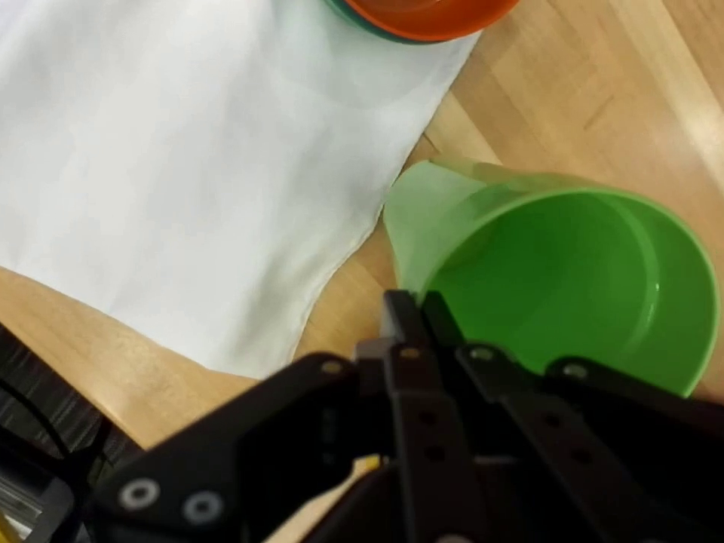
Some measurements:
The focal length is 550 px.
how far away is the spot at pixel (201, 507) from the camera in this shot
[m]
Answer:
0.083
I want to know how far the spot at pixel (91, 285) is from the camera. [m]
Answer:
0.306
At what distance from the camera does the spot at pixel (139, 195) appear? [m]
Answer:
0.301
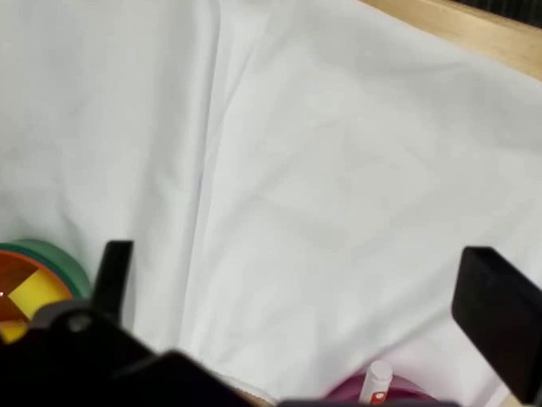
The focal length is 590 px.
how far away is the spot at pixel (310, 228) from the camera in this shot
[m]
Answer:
0.455
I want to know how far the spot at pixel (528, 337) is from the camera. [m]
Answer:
0.137
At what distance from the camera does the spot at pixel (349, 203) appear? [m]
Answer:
0.453
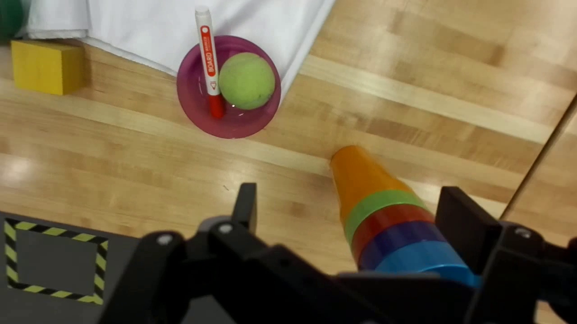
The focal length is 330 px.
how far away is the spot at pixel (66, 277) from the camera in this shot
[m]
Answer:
1.640
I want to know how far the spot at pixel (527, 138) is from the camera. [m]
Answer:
0.470
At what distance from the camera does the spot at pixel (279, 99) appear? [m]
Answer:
0.395
